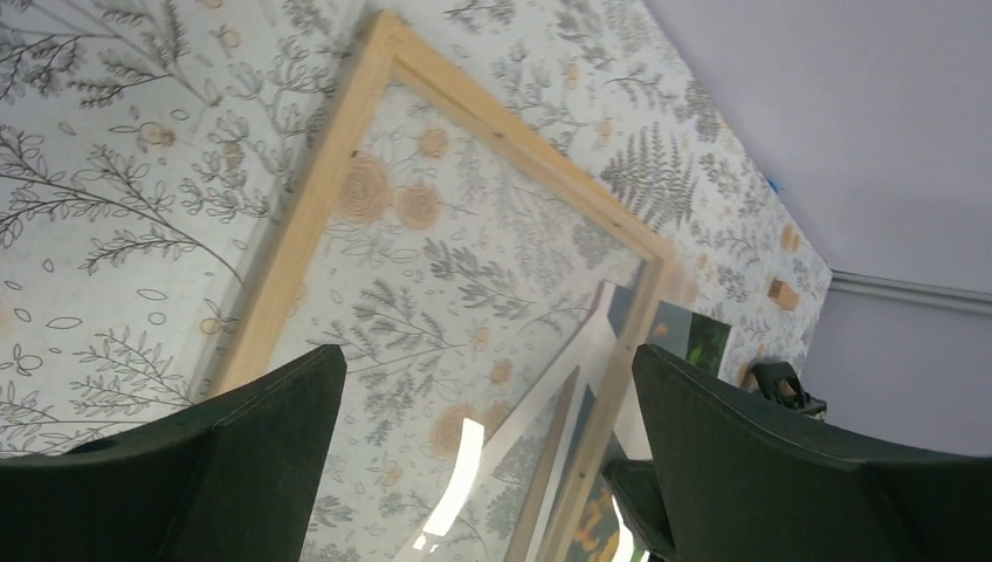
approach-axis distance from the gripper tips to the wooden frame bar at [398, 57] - 0.19 m
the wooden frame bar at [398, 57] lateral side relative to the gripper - left
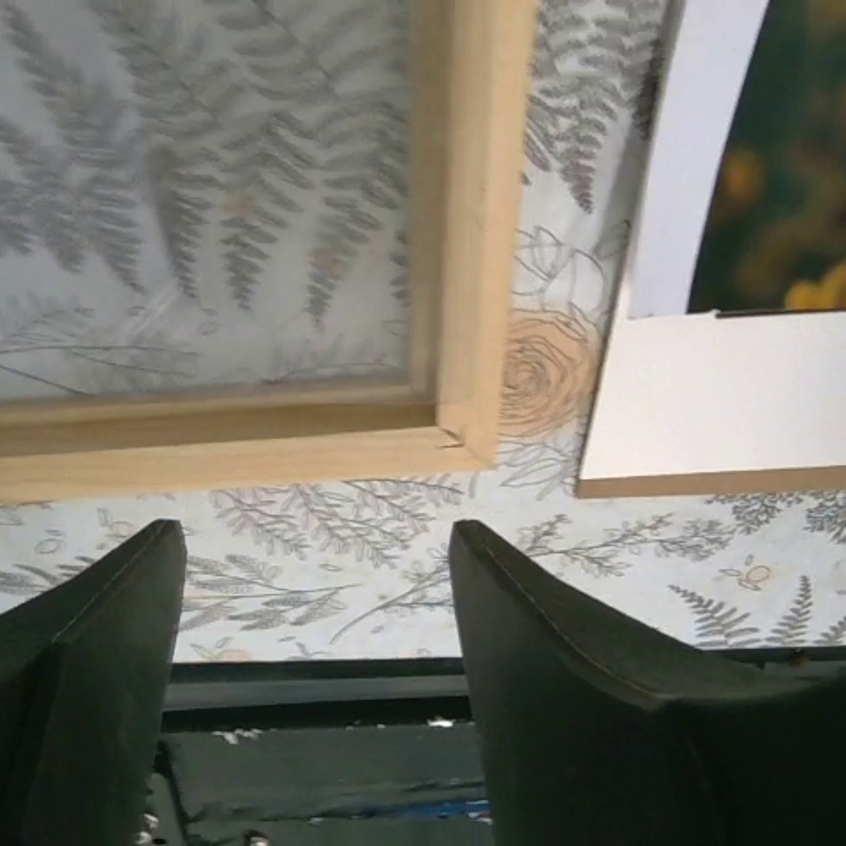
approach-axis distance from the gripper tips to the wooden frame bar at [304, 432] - 0.04 m
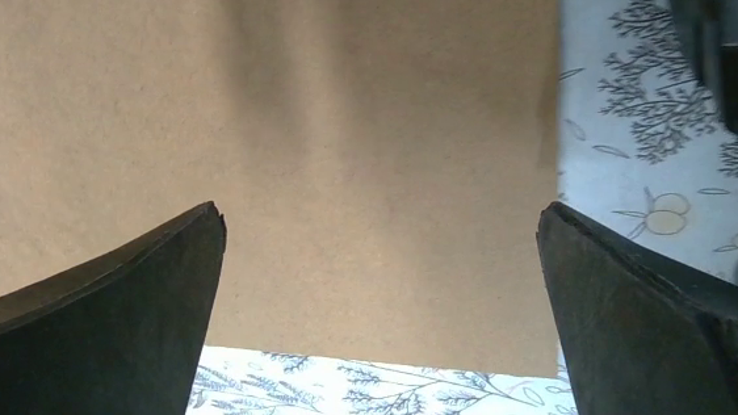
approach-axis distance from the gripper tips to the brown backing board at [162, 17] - 0.06 m
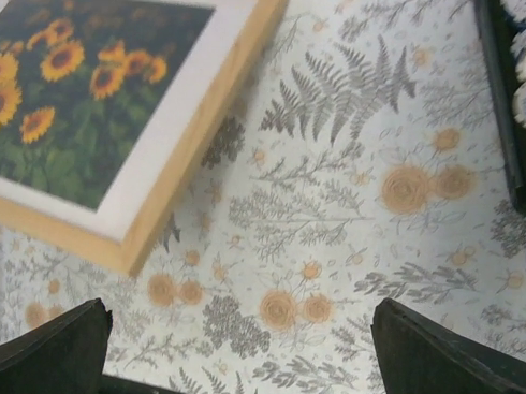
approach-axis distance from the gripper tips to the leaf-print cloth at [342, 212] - 0.24 m
